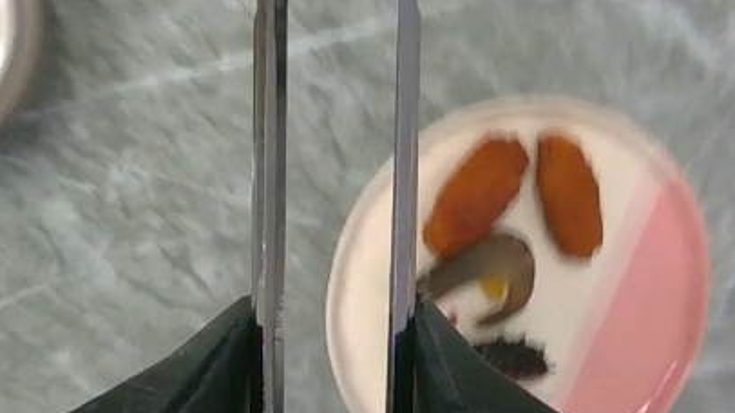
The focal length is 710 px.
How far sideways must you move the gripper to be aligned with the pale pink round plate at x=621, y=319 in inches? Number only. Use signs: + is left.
-5.7

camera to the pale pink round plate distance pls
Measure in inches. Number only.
15.0

